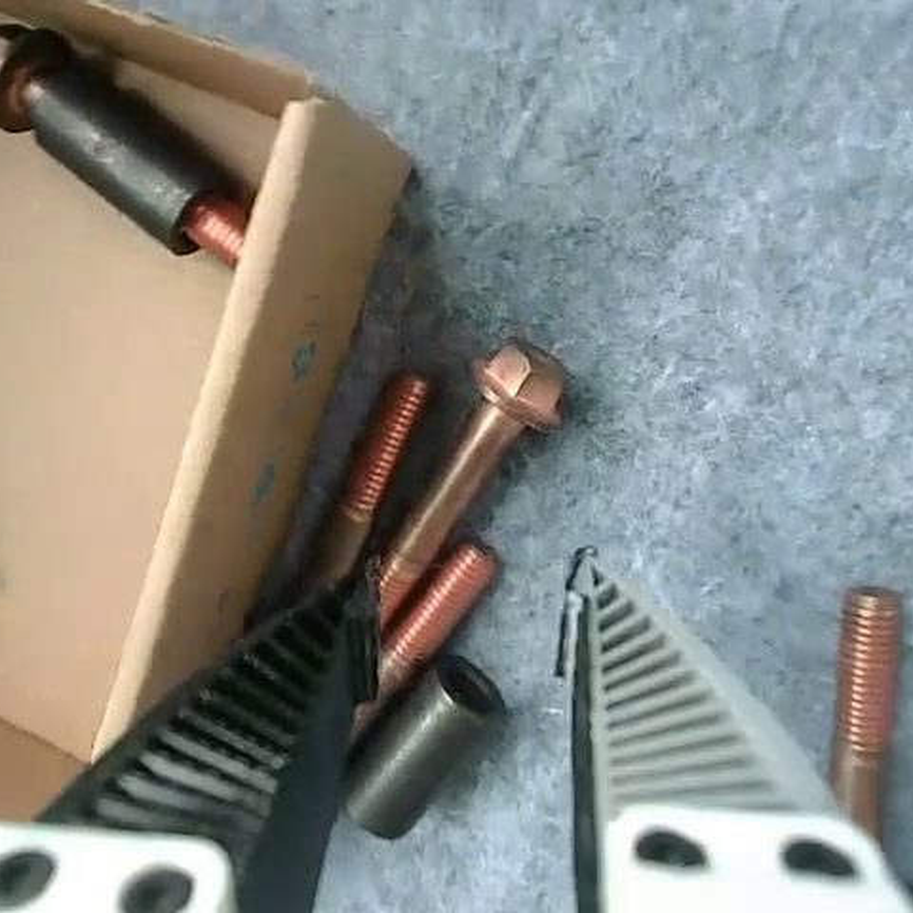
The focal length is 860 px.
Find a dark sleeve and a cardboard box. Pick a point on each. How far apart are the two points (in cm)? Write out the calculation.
Dark sleeve: pixel (421, 742), depth: about 16.4 cm
Cardboard box: pixel (229, 476), depth: about 13.2 cm
Difference across the image: about 5.9 cm
Depth difference = 16.4 - 13.2 = 3.2 cm
Distance = sqrt(difference across the image^2 + depth difference^2) = sqrt(5.9^2 + 3.2^2) = 6.7 cm
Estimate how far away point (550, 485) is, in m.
0.163
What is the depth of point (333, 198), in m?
0.128
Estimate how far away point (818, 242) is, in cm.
14.5
